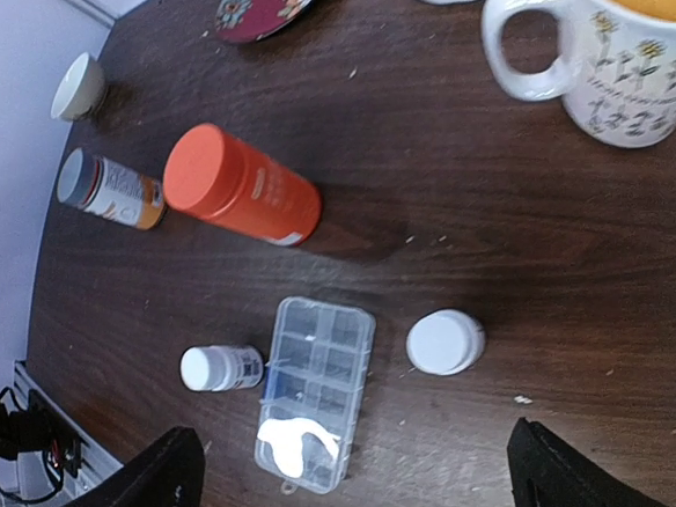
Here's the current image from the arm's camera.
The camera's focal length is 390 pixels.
> What's the remaining forward stroke to the small white bottle at (211, 367)?
Approx. 12.3 cm
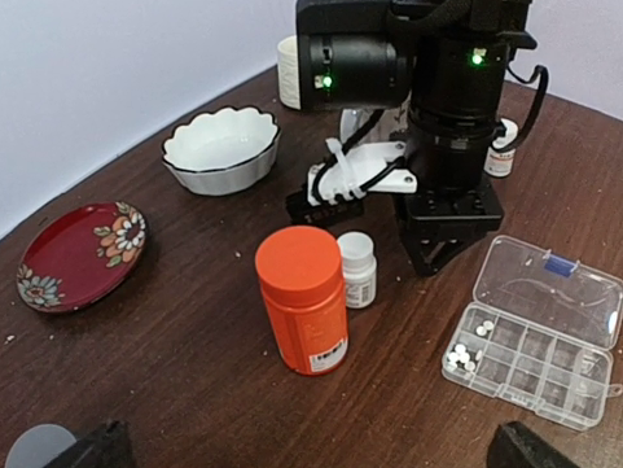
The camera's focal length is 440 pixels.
> What's the remaining forward stroke to the orange bottle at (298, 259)?
Approx. 16.2 cm
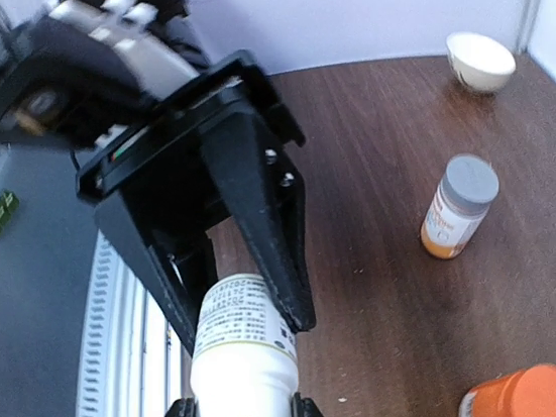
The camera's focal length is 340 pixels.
> What's the remaining forward stroke to the orange bottle at (512, 407)?
Approx. 3.2 cm
